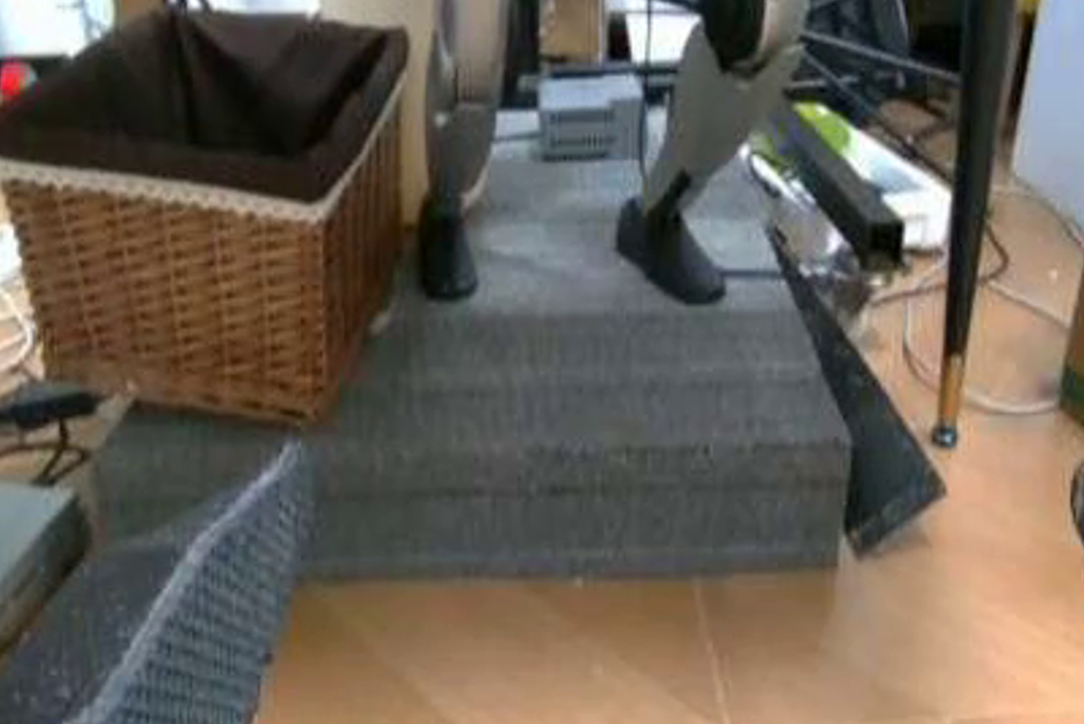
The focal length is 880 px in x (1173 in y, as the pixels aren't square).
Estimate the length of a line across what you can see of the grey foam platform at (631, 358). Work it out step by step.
Actual span: about 51.5 cm
Opposite edges: (364, 362), (813, 356)
Apparent span = sqrt((813 - 364)^2 + (362 - 356)^2) = 449 px
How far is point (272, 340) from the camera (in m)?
0.878
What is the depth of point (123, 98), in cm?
99.0
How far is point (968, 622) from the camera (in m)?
0.855
